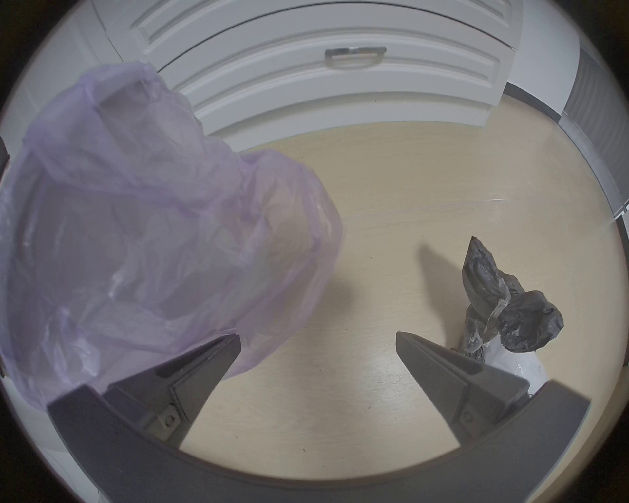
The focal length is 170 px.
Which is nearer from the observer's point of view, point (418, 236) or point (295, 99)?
point (418, 236)

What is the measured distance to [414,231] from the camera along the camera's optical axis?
0.731 feet

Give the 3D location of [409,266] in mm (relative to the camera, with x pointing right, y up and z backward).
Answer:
(126, -19, -207)

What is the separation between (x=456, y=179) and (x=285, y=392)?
0.43 metres

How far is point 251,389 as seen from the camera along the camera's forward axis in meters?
0.18

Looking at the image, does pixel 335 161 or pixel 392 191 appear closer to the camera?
pixel 392 191

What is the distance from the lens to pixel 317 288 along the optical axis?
0.22m

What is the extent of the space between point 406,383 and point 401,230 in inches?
7.89

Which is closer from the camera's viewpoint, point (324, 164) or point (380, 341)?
point (380, 341)

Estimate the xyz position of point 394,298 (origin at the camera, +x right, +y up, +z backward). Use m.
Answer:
(0.100, -0.058, -0.196)

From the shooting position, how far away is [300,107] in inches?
11.35

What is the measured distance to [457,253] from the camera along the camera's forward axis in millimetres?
198

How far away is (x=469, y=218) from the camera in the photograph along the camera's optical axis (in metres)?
0.21

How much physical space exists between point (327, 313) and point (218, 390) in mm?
201

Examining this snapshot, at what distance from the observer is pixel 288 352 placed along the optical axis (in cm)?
19.5

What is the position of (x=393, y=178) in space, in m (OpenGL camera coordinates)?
(0.136, 0.125, -0.263)

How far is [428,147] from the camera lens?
27.9 cm

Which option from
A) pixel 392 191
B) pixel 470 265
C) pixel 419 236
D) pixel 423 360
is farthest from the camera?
pixel 392 191

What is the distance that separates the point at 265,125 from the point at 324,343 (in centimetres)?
43.0

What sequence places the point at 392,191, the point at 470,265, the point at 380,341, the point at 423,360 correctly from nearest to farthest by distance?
the point at 423,360 < the point at 470,265 < the point at 380,341 < the point at 392,191

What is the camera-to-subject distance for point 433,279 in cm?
19.4

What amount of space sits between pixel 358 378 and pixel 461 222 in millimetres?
267

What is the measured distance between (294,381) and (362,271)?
6.50 inches
